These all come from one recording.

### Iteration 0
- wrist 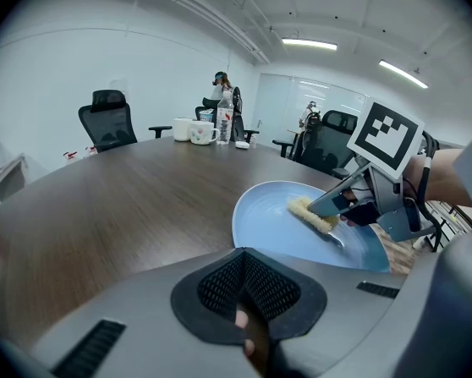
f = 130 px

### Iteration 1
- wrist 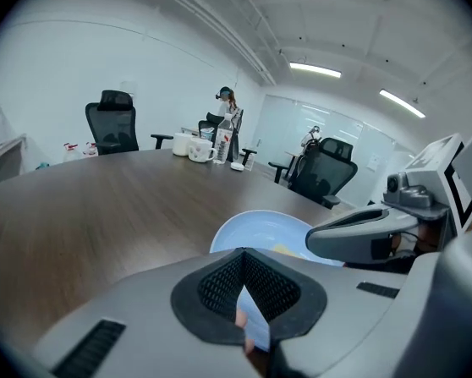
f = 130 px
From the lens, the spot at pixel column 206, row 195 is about 338 millimeters away.
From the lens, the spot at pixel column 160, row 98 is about 1869 millimeters away.
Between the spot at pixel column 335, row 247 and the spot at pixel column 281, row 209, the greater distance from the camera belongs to the spot at pixel column 281, row 209.
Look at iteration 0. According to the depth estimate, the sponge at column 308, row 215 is 193 millimeters from the camera.
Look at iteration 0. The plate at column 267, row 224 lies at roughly 189 millimeters from the camera.
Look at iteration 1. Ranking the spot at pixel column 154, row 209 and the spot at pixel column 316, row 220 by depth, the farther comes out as the spot at pixel column 316, row 220.
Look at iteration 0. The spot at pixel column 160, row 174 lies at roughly 280 millimeters from the camera.
